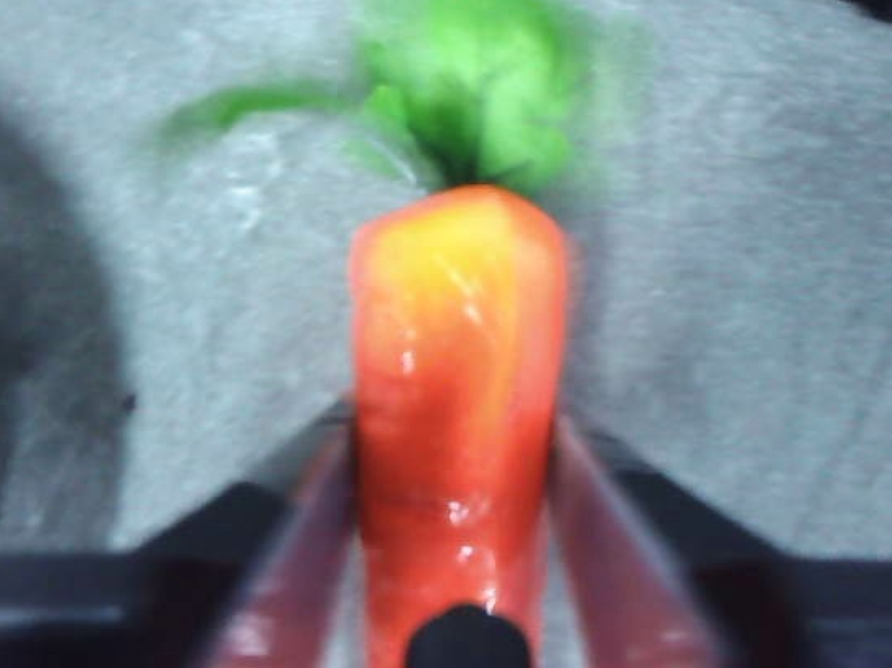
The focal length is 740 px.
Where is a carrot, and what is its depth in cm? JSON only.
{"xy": [455, 422], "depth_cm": 11.4}
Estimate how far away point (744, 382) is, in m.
0.147
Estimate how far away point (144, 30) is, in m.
0.171
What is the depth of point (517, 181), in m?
0.157
